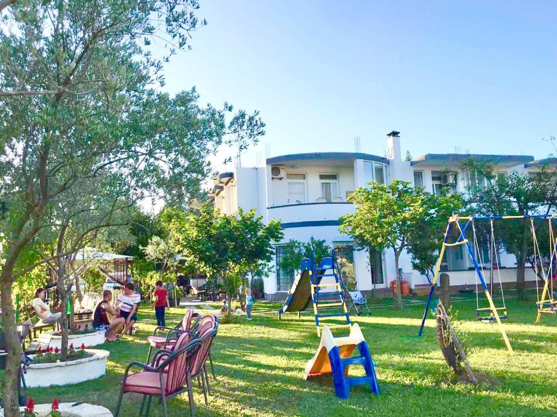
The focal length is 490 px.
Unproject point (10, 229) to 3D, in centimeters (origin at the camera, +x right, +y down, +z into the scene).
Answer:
(-270, 21, 497)

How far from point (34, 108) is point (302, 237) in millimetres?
17560

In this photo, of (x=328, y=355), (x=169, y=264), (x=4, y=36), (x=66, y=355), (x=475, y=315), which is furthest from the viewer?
(x=169, y=264)

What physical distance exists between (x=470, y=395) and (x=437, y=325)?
1011mm

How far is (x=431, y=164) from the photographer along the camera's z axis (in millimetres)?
25657

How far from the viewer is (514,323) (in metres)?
12.7

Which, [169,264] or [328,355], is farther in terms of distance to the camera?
[169,264]

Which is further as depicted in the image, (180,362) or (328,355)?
(328,355)

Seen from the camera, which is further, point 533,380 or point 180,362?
point 533,380

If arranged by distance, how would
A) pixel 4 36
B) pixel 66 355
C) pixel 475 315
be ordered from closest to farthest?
pixel 4 36 < pixel 66 355 < pixel 475 315

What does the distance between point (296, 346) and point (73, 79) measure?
7.17 m

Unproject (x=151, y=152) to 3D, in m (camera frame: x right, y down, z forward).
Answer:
(-1.46, -0.64, 5.65)

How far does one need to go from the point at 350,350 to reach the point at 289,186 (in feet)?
57.6

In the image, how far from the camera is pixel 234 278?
61.6ft

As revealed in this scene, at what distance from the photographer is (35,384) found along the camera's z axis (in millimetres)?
7370

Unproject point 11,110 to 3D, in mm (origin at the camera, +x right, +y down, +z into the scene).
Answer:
(-2612, -958, 4823)

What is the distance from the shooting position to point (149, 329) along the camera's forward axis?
559 inches

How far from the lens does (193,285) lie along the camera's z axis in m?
28.9

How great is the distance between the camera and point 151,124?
530 cm

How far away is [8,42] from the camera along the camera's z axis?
196 inches

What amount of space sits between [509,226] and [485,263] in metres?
6.65

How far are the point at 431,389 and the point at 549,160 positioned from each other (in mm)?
17873

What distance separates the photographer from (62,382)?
24.4 feet
